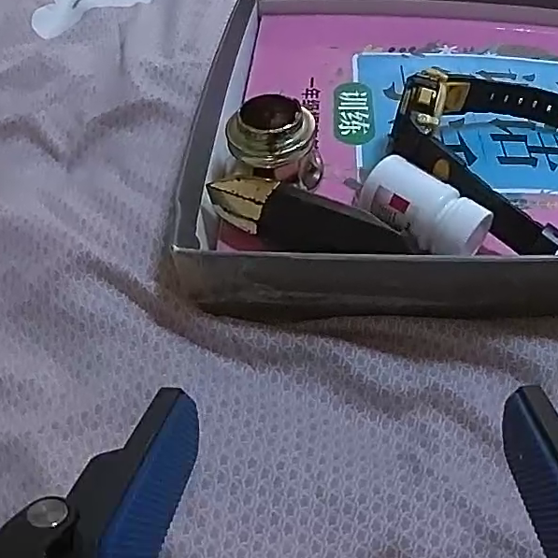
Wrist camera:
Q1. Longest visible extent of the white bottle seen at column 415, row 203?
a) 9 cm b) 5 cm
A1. b

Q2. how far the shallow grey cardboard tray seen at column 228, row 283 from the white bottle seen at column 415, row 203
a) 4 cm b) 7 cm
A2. b

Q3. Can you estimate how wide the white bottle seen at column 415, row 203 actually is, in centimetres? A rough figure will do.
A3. 2 cm

